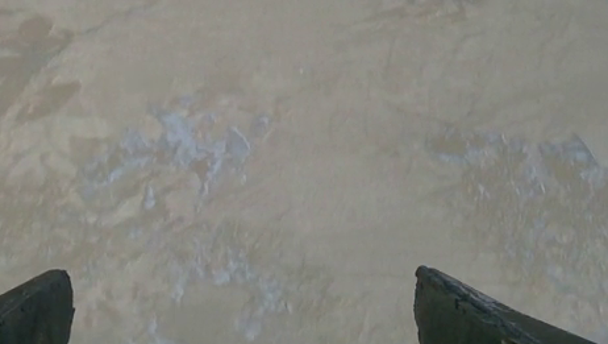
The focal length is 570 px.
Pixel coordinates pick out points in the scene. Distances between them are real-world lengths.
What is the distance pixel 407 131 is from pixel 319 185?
48 millimetres

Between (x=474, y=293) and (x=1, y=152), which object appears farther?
(x=1, y=152)

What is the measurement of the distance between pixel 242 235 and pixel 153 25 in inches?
4.18

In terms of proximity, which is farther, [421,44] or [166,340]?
[421,44]

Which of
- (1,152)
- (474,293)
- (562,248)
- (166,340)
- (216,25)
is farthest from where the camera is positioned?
(216,25)

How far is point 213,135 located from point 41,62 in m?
0.080

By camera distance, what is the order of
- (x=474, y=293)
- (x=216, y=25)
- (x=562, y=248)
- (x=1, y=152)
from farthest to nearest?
(x=216, y=25) > (x=562, y=248) > (x=1, y=152) > (x=474, y=293)

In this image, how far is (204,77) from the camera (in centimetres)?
24.2

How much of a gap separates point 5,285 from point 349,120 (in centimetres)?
14.7

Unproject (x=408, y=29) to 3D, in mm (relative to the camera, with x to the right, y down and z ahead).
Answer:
(48, -66, 273)

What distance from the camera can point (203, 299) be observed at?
19.9 centimetres

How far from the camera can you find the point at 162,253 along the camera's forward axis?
204 mm

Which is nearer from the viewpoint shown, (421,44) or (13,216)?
(13,216)

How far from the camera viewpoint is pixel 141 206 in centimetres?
21.1

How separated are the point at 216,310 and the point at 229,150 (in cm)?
6.4

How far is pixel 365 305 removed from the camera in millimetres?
208

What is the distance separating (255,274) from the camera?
0.676ft

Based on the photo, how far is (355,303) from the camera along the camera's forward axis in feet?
0.682

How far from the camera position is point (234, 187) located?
0.221m

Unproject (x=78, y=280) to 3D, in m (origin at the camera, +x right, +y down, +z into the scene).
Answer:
(-0.080, 0.038, 0.194)

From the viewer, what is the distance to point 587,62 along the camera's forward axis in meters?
0.281

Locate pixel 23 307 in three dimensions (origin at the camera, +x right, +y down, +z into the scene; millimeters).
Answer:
(-56, 27, 108)

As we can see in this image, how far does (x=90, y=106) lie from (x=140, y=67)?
0.028 meters
